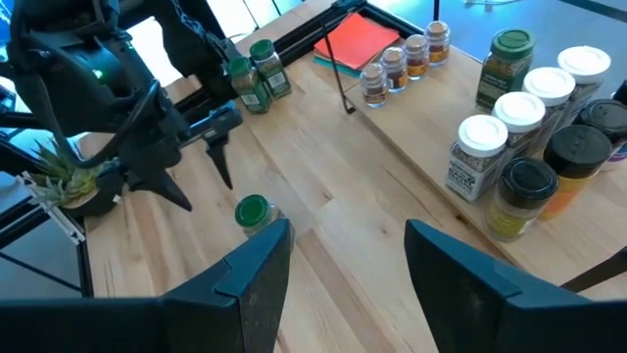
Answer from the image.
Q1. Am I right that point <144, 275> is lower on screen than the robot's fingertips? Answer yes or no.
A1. yes

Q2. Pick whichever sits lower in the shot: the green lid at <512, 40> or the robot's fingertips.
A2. the robot's fingertips

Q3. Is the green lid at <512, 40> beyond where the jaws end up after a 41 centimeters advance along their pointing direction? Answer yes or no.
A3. no

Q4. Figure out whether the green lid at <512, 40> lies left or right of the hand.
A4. right

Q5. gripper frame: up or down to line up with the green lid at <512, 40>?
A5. up

